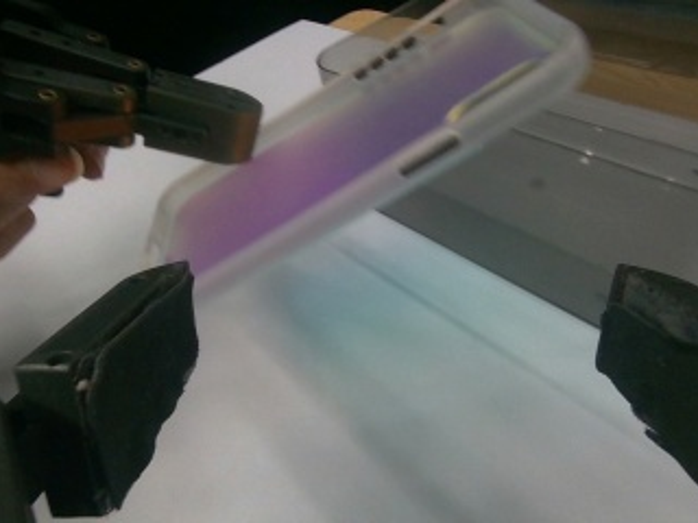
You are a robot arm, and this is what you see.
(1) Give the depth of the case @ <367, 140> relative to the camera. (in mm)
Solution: About 157 millimeters.
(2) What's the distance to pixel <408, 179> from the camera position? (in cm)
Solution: Maybe 12.9 centimeters.
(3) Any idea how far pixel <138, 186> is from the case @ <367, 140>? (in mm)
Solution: My estimate is 304 millimeters.
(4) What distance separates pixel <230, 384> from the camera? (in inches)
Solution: I'd estimate 10.0 inches.
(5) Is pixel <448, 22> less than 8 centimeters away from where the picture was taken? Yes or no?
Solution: no
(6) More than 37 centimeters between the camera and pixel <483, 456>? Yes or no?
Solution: no
